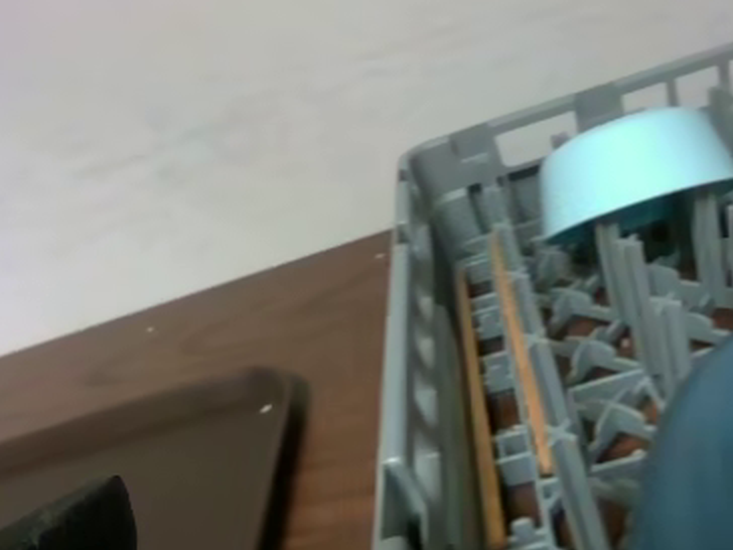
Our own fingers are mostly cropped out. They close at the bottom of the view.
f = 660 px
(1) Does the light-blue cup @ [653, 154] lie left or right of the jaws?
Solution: Right
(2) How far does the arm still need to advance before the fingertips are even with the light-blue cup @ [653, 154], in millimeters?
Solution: About 253mm
